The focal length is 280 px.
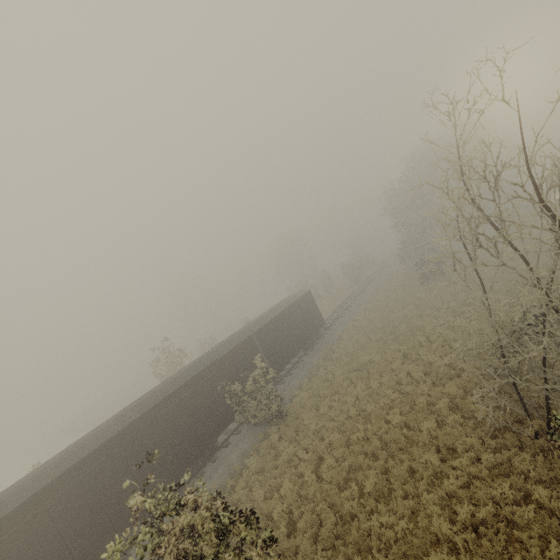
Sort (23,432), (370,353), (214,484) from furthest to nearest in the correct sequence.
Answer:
(23,432) > (370,353) > (214,484)

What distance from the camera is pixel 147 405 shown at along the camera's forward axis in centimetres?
1377

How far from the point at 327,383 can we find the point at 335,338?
7.69 metres

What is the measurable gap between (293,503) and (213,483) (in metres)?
4.99

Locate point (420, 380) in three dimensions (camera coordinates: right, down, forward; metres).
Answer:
(7.52, 5.36, 14.98)

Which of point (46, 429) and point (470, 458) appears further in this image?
point (46, 429)

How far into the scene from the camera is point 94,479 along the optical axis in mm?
11203

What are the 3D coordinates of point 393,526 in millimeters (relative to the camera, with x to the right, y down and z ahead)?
(3500, 7608, 8648)

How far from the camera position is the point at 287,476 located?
41.2ft

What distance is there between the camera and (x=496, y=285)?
70.4ft

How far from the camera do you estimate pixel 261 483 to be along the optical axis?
13367 mm

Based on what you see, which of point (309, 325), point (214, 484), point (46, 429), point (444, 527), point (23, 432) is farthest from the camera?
point (23, 432)

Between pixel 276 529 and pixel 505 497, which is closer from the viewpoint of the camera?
pixel 505 497

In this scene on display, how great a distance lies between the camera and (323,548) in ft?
29.8

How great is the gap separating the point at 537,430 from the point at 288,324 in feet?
51.9

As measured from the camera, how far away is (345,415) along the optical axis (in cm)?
1488

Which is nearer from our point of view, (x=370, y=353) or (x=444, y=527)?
(x=444, y=527)

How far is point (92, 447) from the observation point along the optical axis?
11570 mm

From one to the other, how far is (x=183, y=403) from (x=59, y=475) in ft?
17.7

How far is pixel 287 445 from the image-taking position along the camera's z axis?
1441 cm

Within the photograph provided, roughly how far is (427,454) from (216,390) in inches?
432
